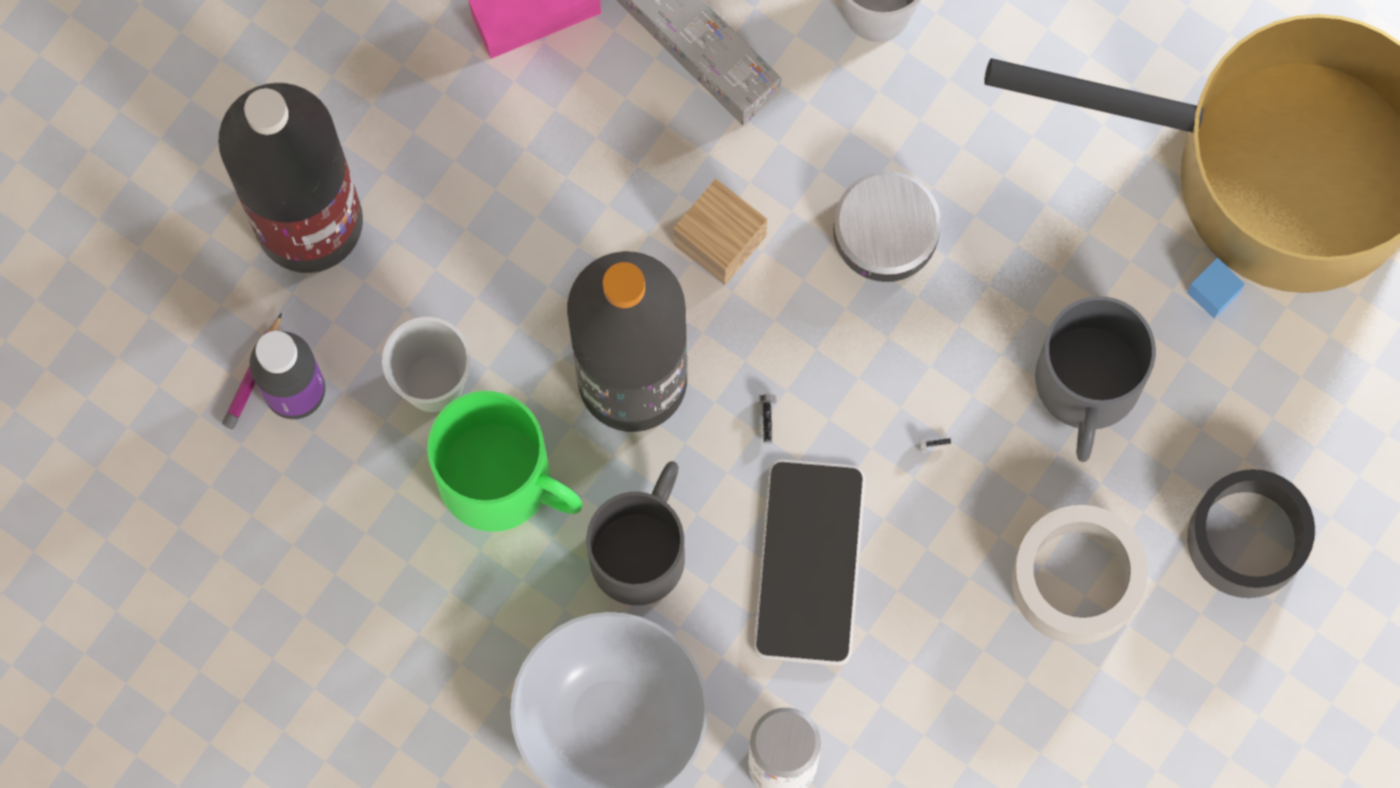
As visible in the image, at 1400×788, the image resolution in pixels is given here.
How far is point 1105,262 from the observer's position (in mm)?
3121

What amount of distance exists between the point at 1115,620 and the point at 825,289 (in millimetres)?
357

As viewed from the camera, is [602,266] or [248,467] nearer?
[602,266]

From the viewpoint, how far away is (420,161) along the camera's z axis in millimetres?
3141

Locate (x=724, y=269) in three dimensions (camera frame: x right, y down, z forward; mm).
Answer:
(19, -98, 3069)

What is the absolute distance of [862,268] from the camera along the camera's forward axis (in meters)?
3.091

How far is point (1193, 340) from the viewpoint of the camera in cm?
310.6

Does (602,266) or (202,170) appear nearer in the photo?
(602,266)

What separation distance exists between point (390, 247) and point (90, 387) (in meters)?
0.264

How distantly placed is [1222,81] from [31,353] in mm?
977

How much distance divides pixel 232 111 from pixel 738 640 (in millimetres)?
577

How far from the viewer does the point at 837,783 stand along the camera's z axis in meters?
3.030

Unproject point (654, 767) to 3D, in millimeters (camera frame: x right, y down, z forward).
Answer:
(-35, 290, 3018)

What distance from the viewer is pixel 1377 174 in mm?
3132

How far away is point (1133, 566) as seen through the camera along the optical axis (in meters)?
3.018

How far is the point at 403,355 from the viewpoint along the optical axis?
306.8 cm
